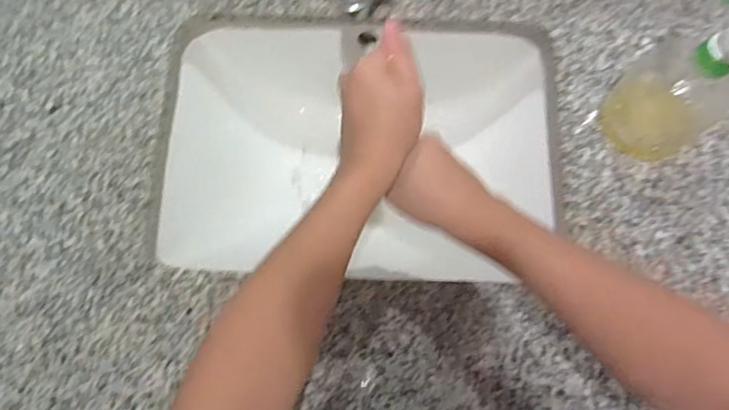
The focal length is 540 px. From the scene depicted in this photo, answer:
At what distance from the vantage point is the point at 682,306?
0.32 m

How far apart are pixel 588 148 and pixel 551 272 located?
0.21 m

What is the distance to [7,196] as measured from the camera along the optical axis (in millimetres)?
510

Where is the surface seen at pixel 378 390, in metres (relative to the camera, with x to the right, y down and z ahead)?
(0.012, 0.159, 0.463)

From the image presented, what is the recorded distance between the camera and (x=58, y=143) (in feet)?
1.74

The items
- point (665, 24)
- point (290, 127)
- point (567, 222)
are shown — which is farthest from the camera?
point (290, 127)

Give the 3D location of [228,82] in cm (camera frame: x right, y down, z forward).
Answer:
(-17.0, -15.3, 67.6)

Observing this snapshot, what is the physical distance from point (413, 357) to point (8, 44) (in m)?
0.52

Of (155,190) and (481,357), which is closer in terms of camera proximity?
(481,357)

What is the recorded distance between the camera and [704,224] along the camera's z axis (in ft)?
1.64

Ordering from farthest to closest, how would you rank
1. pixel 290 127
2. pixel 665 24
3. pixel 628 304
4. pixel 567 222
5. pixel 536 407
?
pixel 290 127 > pixel 665 24 > pixel 567 222 > pixel 536 407 > pixel 628 304

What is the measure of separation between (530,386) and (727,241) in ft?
0.75

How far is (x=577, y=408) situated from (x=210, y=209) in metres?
0.46

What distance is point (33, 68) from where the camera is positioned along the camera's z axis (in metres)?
0.55

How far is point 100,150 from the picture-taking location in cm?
52.6

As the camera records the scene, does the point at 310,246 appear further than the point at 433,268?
No

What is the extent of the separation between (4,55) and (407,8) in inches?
16.50

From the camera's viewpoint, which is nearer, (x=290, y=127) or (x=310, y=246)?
(x=310, y=246)

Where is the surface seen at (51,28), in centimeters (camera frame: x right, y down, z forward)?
(-32.6, -18.4, 56.1)

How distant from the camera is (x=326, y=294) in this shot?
0.34 metres

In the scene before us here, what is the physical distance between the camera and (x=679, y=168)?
0.51 m

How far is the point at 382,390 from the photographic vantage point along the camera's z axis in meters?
0.46

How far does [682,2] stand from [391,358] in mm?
472
